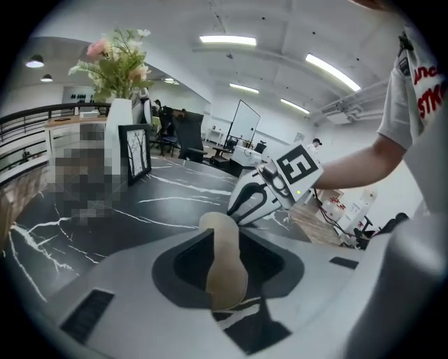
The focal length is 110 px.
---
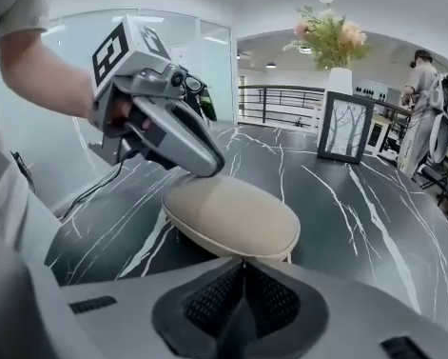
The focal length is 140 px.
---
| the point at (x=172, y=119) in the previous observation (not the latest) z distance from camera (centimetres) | 108 |
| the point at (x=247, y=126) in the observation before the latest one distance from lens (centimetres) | 283 |
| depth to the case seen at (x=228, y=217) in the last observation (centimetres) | 13 |
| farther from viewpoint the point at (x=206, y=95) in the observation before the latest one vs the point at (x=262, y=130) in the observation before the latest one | point at (x=262, y=130) in the observation before the latest one |
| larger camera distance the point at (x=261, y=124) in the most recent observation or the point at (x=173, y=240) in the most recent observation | point at (x=261, y=124) in the most recent observation |
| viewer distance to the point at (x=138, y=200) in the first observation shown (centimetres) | 20 |
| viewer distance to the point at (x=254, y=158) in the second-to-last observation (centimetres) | 166 |
